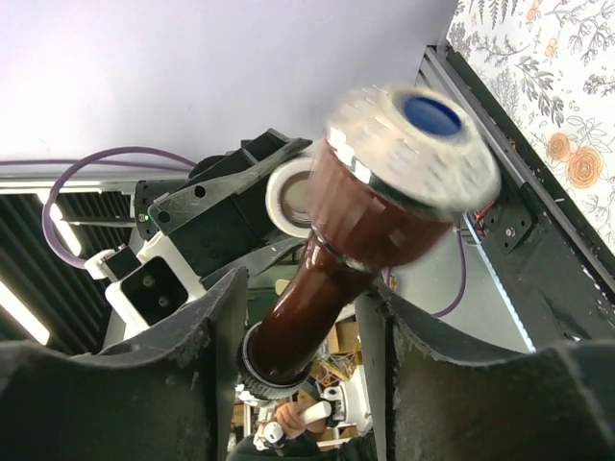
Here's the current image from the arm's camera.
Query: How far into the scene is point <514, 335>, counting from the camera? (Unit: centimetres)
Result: 46.5 centimetres
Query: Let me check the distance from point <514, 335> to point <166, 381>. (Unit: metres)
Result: 0.503 metres
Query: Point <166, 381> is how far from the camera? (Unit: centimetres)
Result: 6.3 centimetres
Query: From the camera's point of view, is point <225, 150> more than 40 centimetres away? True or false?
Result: true
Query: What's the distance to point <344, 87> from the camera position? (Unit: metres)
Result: 0.718 metres
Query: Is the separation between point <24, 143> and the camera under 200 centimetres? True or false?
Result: true
